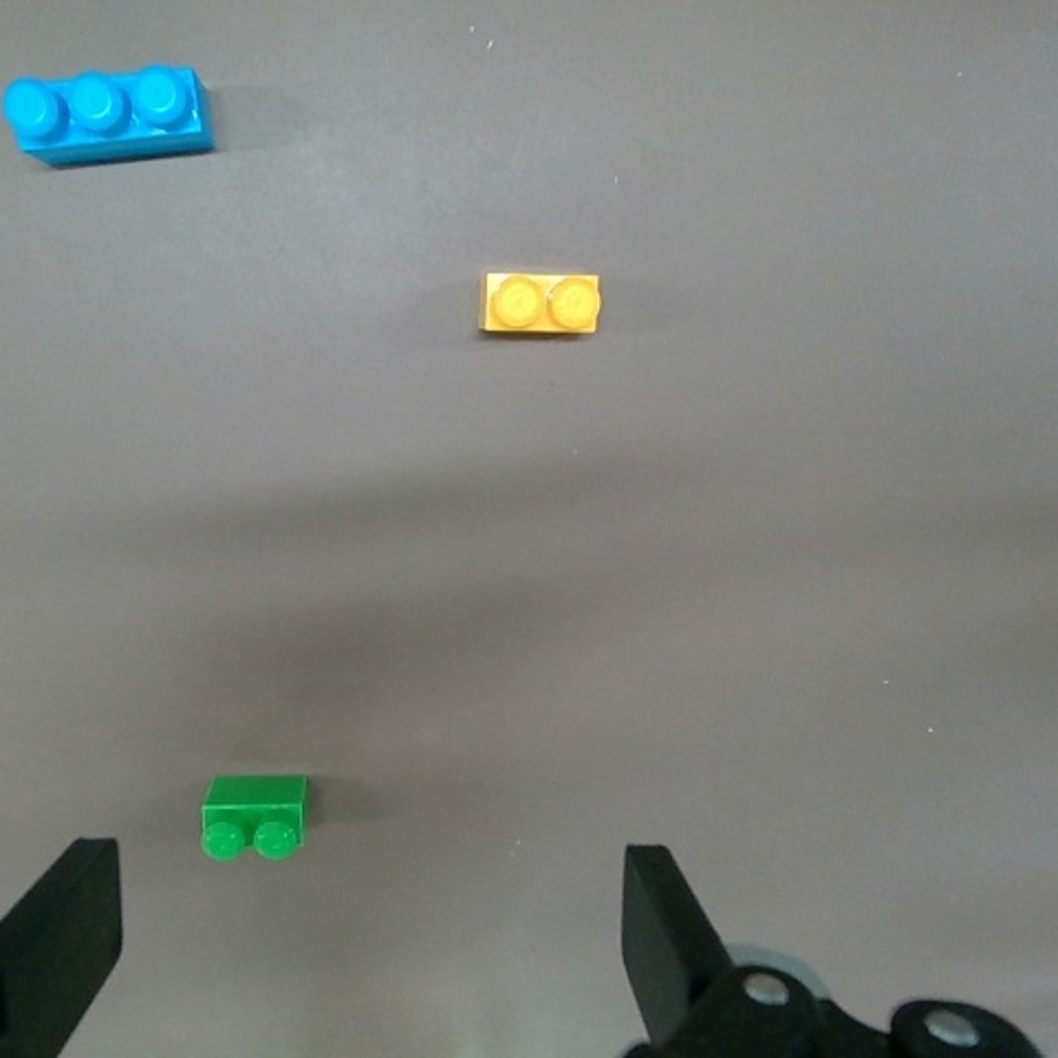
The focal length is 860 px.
Query: If the green brick at (250, 810) were picked up and set down at the blue three-stud brick at (87, 120), which way would it have moved across the image: left or right?
Result: left
Query: If you use the green brick at (250, 810) as a reference, is the yellow block at (523, 303) on the left or the right in the photo?
Result: right
Query: Would the green brick at (250, 810) turn out too wide for fingers spreading to 0.02 m? Write 1 for yes and 0 for no.
Result: 1
Query: Is the yellow block at (523, 303) wider than a width of 0.01 m? Write 1 for yes and 0 for no.
Result: 1
Query: To get the green brick at (250, 810) onto the yellow block at (523, 303), is the required image direction down or up?
Result: up
